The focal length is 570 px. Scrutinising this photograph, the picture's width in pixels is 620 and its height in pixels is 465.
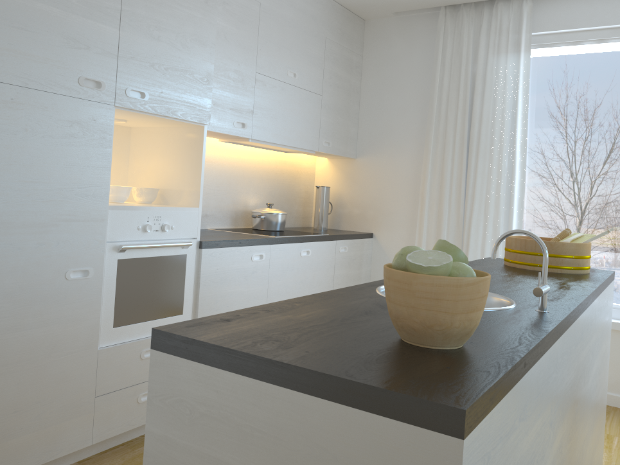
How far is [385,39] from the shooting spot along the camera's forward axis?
178 inches

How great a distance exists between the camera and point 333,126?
4.33 meters

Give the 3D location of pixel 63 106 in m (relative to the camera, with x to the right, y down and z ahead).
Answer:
(-0.96, -0.49, 2.19)

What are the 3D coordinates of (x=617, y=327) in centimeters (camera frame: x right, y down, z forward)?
(195, 60, 368)

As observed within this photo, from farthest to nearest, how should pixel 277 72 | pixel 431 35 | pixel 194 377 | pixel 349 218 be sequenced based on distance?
pixel 349 218 > pixel 431 35 > pixel 277 72 > pixel 194 377

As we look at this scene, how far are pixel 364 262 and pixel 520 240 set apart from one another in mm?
1986

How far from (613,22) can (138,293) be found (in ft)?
11.1

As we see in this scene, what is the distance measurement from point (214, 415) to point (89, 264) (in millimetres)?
1563

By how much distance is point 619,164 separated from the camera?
3762mm

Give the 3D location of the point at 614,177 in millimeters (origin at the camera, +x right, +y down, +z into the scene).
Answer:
(2020, -366, 3780)

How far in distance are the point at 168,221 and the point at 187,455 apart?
182 centimetres

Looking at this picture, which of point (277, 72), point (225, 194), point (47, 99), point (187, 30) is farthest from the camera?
point (225, 194)

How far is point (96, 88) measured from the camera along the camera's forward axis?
230 cm

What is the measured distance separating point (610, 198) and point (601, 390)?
5.65 ft

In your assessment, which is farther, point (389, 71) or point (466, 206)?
point (389, 71)

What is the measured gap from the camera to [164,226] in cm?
271

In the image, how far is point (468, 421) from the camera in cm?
79

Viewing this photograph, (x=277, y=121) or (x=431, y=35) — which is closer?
(x=277, y=121)

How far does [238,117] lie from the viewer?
133 inches

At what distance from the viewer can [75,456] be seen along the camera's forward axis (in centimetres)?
252

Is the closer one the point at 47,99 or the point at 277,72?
the point at 47,99

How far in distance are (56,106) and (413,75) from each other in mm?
2972

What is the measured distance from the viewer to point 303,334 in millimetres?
1124
